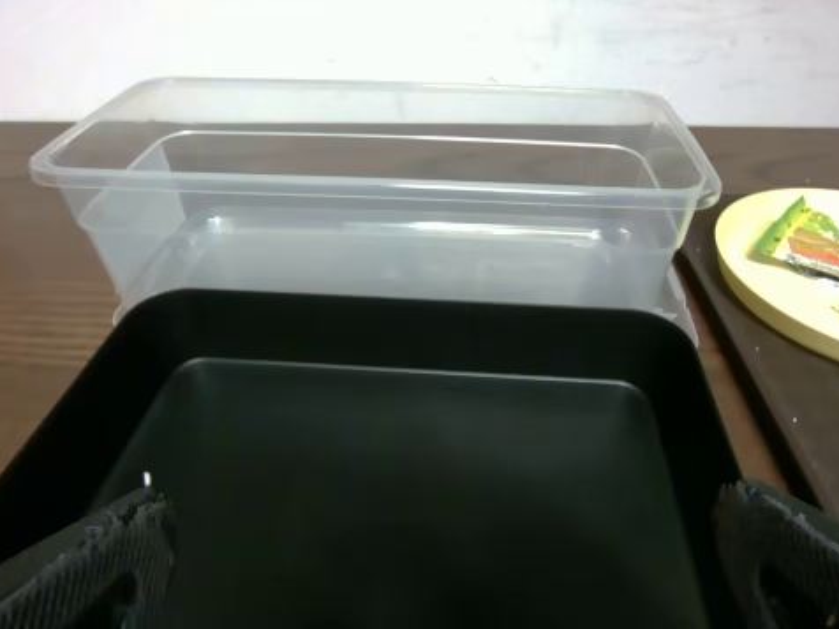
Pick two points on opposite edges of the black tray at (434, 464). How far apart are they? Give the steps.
Real size ≈ 26.9 cm
Opposite edges: (21, 452), (736, 479)
Apparent size = √((736 − 21)² + (479 − 452)²) = 716 px
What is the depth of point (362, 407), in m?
0.281
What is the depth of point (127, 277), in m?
0.297
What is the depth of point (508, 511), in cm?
23.7
